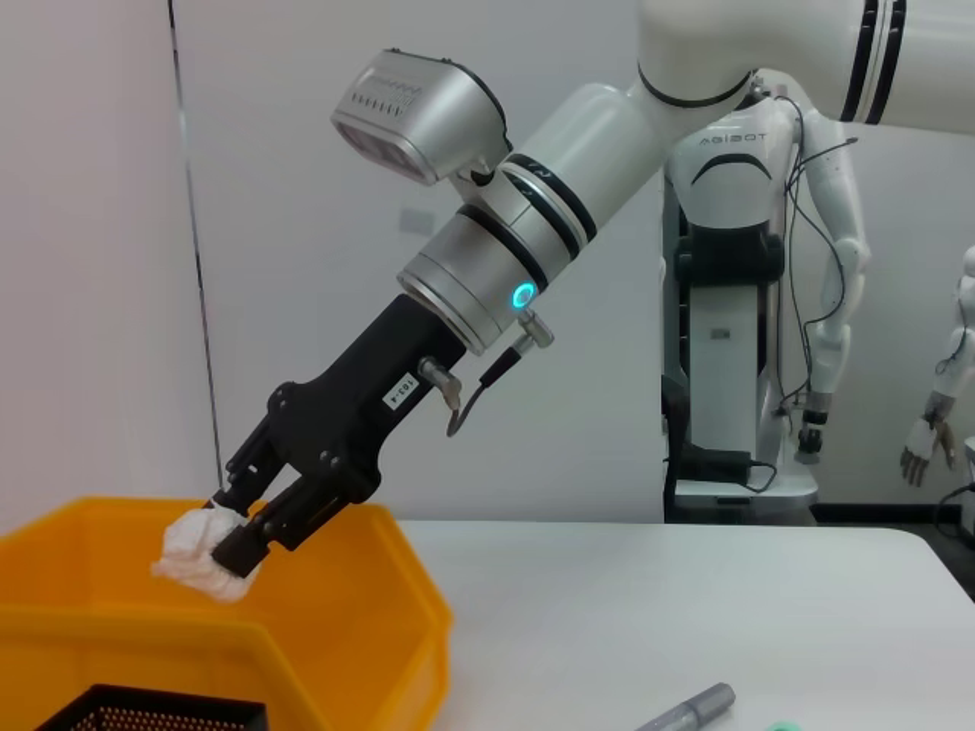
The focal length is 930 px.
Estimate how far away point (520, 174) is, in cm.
45.4
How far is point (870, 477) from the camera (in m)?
2.749
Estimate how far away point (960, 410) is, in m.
2.584
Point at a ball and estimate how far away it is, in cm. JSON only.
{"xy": [206, 545], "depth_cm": 44.4}
